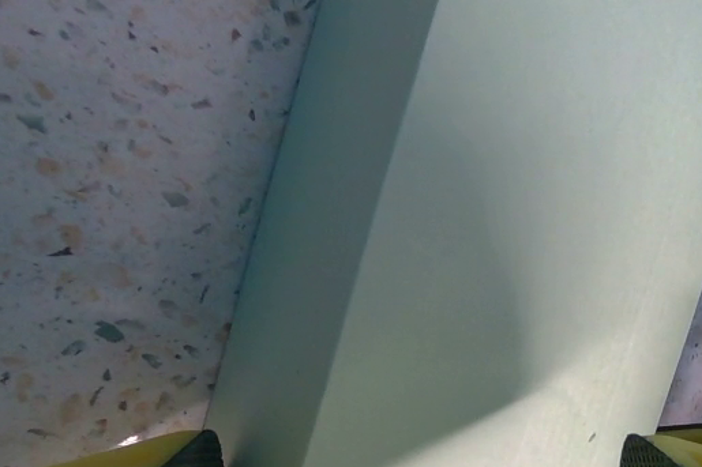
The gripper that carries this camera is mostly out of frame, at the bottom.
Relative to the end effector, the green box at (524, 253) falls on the right.
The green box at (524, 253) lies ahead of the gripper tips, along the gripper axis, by 0.9 in.
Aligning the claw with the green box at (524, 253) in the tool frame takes 0.7 in right and 1.2 in up.
